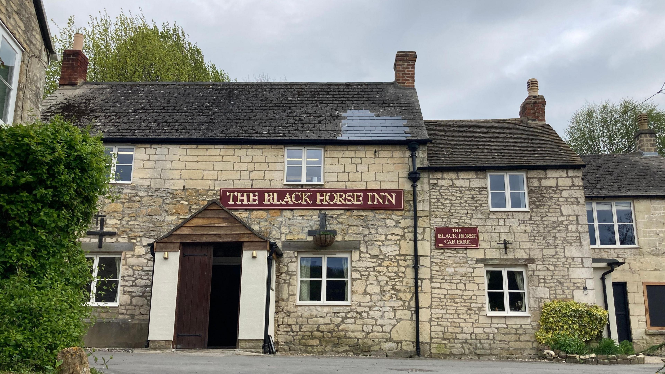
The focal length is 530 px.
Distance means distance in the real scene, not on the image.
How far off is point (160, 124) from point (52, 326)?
31.0 feet

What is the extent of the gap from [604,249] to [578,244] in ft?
11.7

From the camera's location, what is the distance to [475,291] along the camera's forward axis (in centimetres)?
1387

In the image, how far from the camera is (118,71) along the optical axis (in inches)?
994

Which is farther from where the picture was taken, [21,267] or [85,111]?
[85,111]

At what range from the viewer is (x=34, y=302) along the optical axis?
21.6ft

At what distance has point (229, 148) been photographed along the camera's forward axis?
1477 centimetres

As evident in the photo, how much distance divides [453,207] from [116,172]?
368 inches

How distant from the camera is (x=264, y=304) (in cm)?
1235

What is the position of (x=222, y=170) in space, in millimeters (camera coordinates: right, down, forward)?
(-3014, -445, 14609)

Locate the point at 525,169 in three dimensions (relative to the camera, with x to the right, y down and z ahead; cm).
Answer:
(535, -48, 1477)

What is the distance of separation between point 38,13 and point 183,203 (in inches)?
238

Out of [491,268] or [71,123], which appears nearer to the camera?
[71,123]

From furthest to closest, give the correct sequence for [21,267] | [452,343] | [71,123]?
1. [452,343]
2. [71,123]
3. [21,267]

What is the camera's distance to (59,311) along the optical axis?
6898 mm

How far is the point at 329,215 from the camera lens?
1430 centimetres

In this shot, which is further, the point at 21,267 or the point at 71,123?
the point at 71,123

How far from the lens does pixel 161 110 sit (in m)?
16.0

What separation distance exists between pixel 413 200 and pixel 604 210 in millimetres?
7345

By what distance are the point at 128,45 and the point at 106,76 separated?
202 cm

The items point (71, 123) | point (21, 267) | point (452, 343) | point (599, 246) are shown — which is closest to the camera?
point (21, 267)

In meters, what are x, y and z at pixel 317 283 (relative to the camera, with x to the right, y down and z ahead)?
(-0.40, 2.54, 14.00)

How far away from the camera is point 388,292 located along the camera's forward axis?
45.1ft
